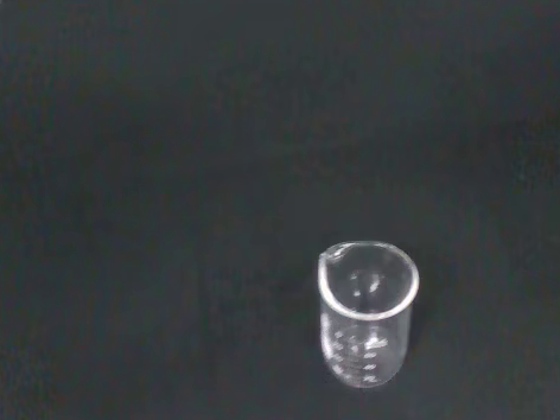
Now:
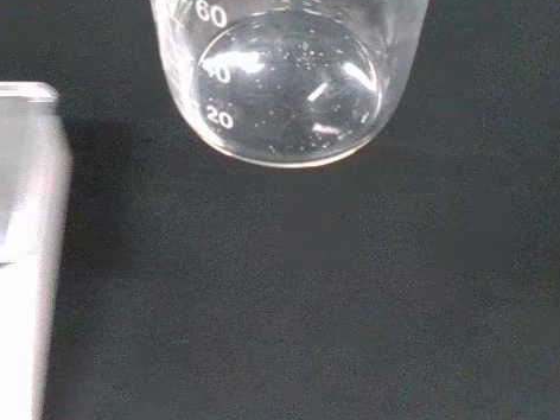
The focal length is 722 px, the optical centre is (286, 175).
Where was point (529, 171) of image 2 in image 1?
[252, 162]
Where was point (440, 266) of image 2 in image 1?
[170, 294]
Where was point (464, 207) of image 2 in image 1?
[189, 221]
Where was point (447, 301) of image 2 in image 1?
[182, 330]
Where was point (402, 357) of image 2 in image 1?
[138, 411]
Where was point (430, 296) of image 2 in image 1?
[162, 331]
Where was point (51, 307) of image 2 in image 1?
out of view
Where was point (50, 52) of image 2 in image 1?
out of view
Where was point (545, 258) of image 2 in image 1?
[278, 246]
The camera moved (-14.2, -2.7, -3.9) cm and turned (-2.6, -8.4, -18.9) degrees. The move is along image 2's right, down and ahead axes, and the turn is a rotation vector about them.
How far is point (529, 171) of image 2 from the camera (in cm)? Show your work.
Same point in image 1: (252, 162)
Lens distortion: small
Without the rotation = (252, 162) rotated by (2.6, 8.4, 18.9) degrees = (368, 137)
Shift in x = 368 - 529 = -161 px
Pixels from centre = 368 - 286 = 82 px
Depth = (focal length * move right - pixels from centre * move ahead) / shift = (722 * (-14.2) - 82 * (-3.9)) / (-161) = (-10252.4 - (-319.8)) / (-161) = -9932.6 / (-161) = 61.7 cm
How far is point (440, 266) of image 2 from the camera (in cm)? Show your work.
Same point in image 1: (170, 294)
Lens distortion: small
Without the rotation = (170, 294) rotated by (2.6, 8.4, 18.9) degrees = (249, 234)
Shift in x = 249 - 440 = -191 px
Pixels from centre = 249 - 286 = -37 px
Depth = (focal length * move right - pixels from centre * move ahead) / shift = (722 * (-14.2) - (-37) * (-3.9)) / (-191) = (-10252.4 - 144.3) / (-191) = -10396.7 / (-191) = 54.4 cm
